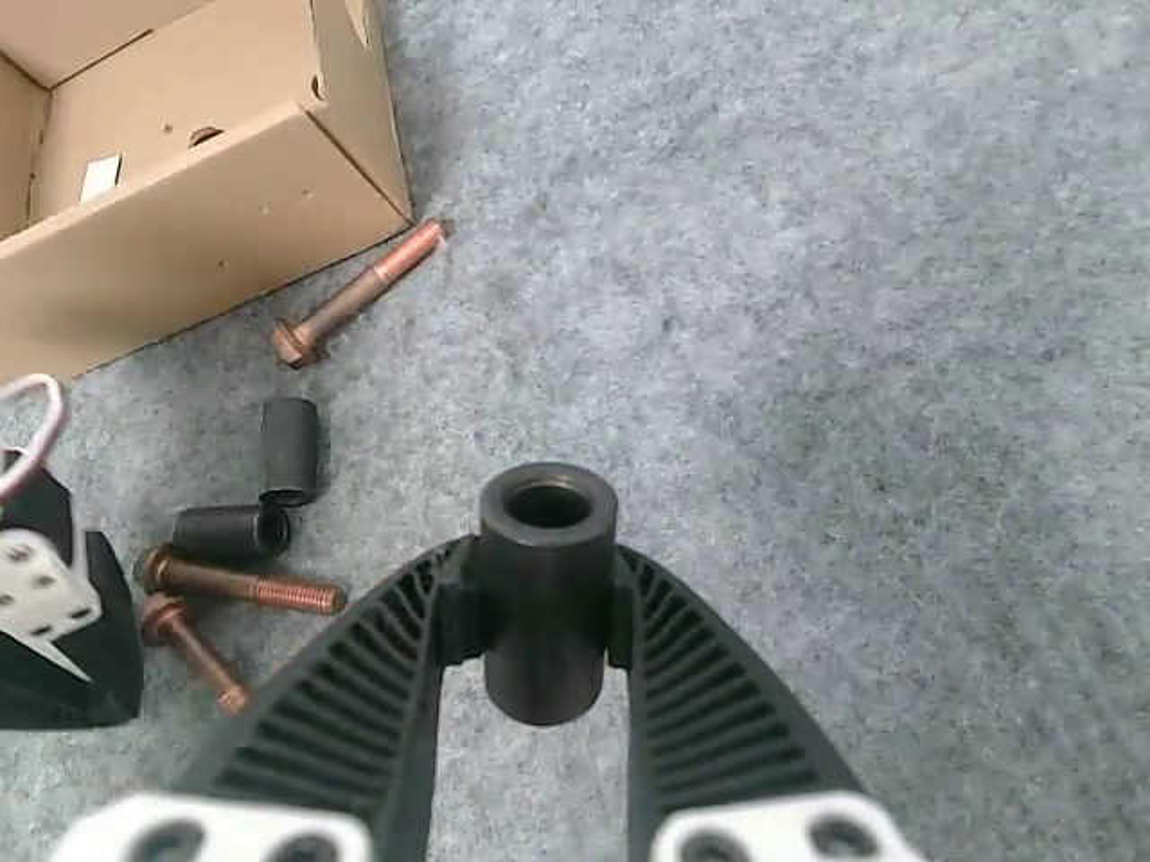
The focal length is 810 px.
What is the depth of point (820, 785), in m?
0.082
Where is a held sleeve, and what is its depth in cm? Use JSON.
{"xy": [545, 622], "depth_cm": 11.5}
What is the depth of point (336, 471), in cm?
27.8
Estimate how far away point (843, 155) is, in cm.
25.8
